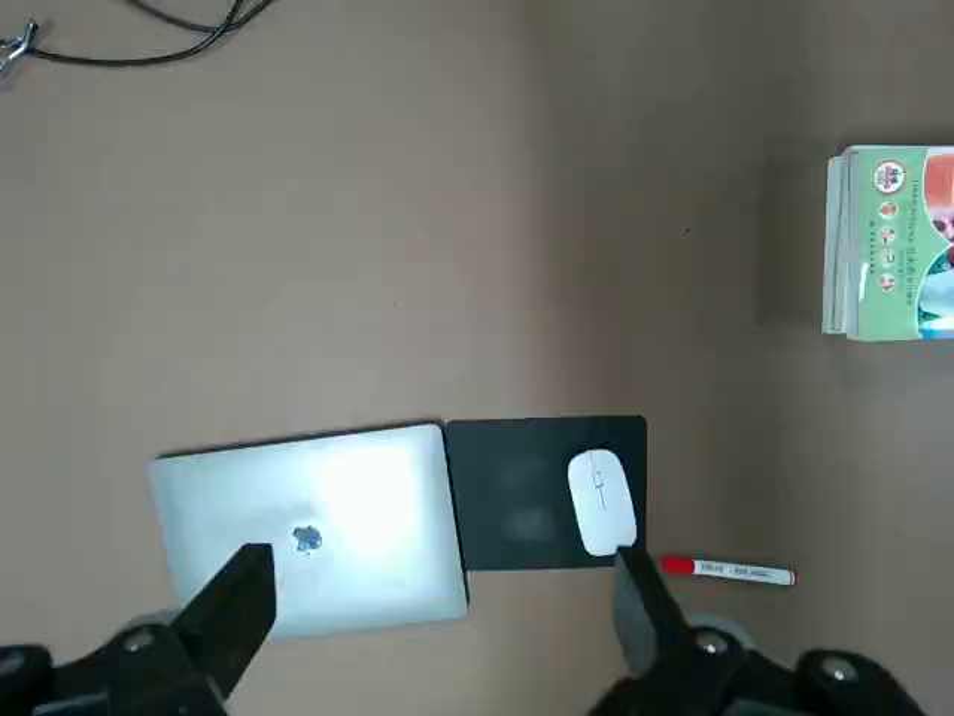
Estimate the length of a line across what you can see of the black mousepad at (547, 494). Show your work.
True size ~ 15.9 cm
Opposite edges: (545, 419), (550, 567)
Size in pixels = sqrt((550 - 545)**2 + (567 - 419)**2) = 148 px
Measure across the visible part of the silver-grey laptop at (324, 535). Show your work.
True size ~ 30.2 cm
Opposite edges: (168, 555), (453, 519)
Size in pixels = sqrt((453 - 168)**2 + (555 - 519)**2) = 287 px
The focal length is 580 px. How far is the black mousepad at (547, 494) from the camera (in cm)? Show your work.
Distance = focal length * true size / size in pixels = 580 * 15.9 / 148 = 62.3 cm
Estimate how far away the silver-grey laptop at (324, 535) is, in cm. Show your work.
Distance = focal length * true size / size in pixels = 580 * 30.2 / 287 = 61.0 cm
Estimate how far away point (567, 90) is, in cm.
55.8
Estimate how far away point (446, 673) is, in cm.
62.8
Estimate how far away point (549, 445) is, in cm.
59.6
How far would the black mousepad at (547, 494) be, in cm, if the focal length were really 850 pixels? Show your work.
Distance = focal length * true size / size in pixels = 850 * 15.9 / 148 = 91.3 cm
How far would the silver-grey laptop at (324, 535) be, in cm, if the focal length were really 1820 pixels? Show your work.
Distance = focal length * true size / size in pixels = 1820 * 30.2 / 287 = 191.5 cm
